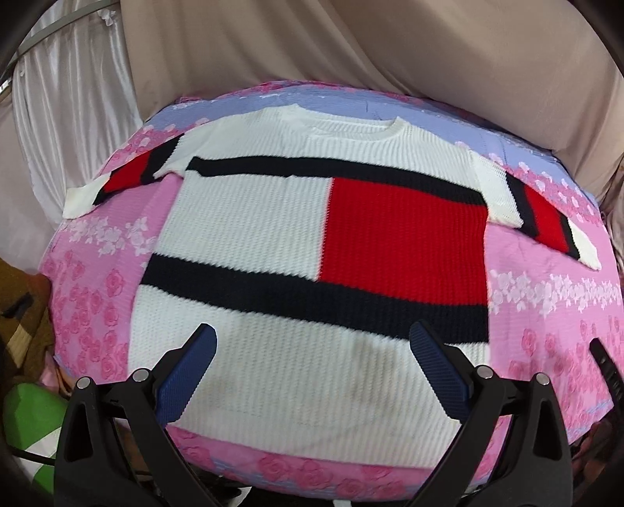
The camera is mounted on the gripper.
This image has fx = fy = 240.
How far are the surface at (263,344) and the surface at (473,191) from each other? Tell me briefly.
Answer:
About 371mm, straight-line.
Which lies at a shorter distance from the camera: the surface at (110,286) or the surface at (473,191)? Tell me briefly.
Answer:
Going with the surface at (110,286).
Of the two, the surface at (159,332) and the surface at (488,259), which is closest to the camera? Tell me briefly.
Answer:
Going with the surface at (159,332).
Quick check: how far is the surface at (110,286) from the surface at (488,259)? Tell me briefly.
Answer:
Best guess: 527mm.
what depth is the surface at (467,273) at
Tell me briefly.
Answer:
It's 248mm away.
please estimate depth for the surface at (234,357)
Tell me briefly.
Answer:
Close to 210mm.
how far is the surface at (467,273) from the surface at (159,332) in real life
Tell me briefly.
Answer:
Just about 364mm.
